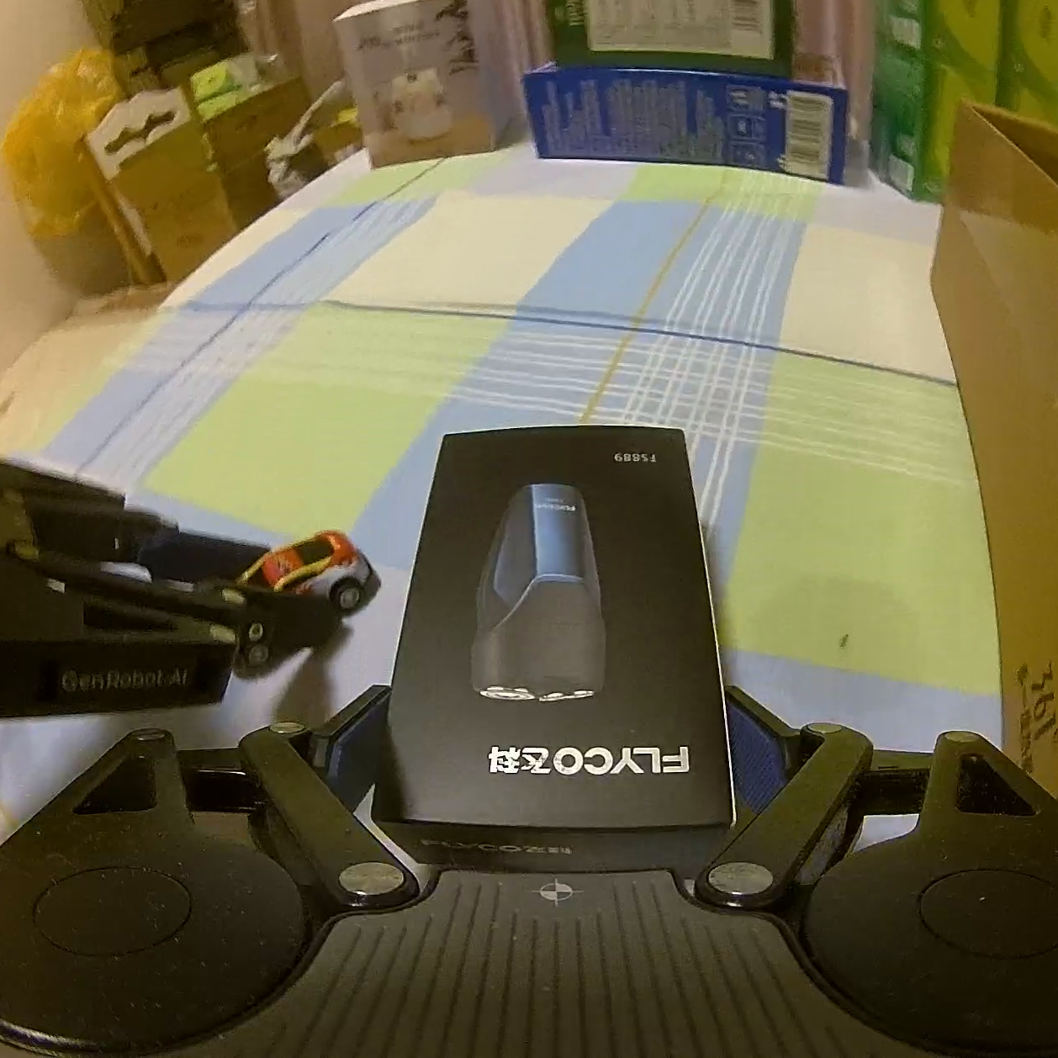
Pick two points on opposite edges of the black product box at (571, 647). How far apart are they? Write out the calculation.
True span: about 6.9 cm
Edge pixels: (399, 643), (718, 652)
Span in pixels = sqrt((718 - 399)^2 + (652 - 643)^2) = 319 px
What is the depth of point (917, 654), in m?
0.18
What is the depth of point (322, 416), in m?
0.30
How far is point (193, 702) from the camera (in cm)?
12.8
